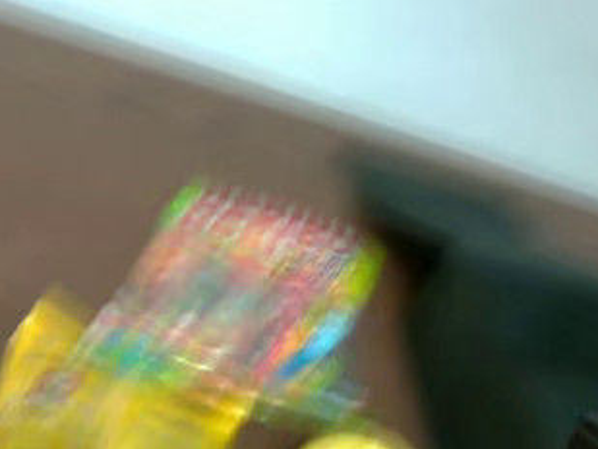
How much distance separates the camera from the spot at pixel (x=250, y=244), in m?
It's about 0.405 m away.
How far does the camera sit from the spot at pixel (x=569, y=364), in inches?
It's roughly 17.7 in from the lens.
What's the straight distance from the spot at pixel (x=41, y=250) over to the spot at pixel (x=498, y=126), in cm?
51.1 cm or so.
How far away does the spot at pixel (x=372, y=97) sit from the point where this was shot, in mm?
About 661 mm from the camera.
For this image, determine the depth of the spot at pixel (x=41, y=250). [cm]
35.7 cm, roughly.
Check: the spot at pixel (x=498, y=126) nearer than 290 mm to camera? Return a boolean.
false
